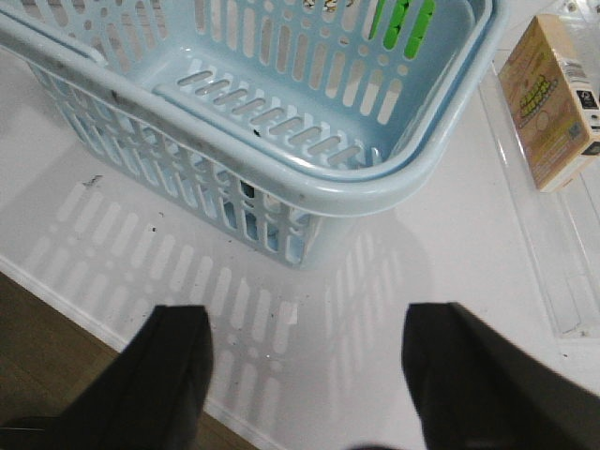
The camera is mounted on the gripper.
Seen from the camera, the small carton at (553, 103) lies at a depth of 422 mm.
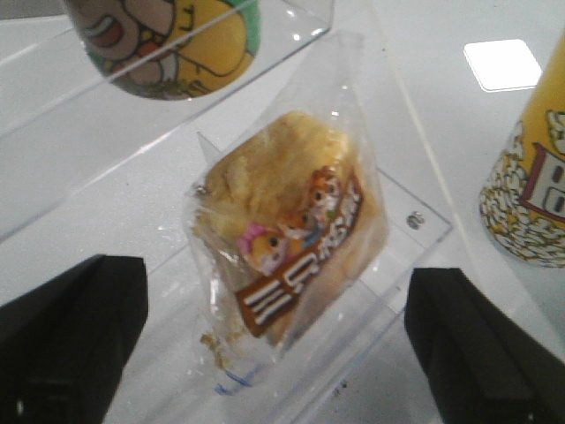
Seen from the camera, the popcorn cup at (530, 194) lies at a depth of 272 mm.
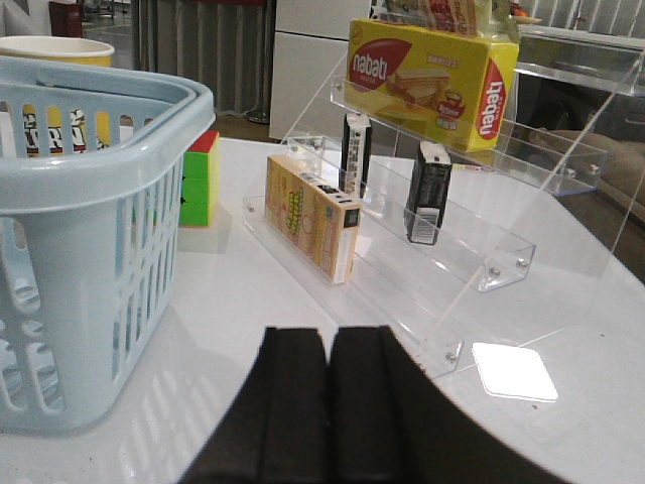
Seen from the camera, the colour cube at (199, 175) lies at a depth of 537 mm.
